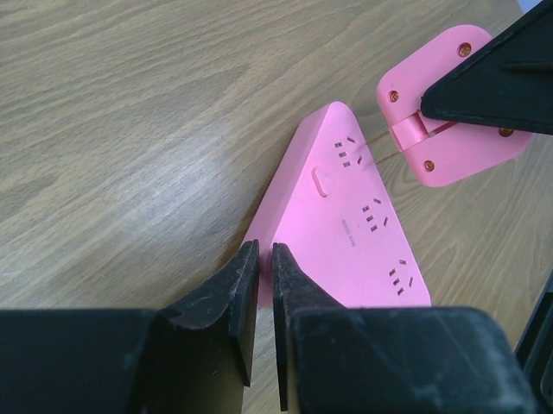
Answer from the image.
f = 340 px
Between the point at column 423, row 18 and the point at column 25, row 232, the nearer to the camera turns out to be the point at column 25, row 232.
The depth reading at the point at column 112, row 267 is 16.5 cm.
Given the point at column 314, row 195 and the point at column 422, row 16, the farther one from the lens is the point at column 422, row 16.
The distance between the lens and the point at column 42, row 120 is 16.2 cm.
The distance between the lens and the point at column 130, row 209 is 17.3 cm.
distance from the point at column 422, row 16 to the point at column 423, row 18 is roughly 0.2 cm
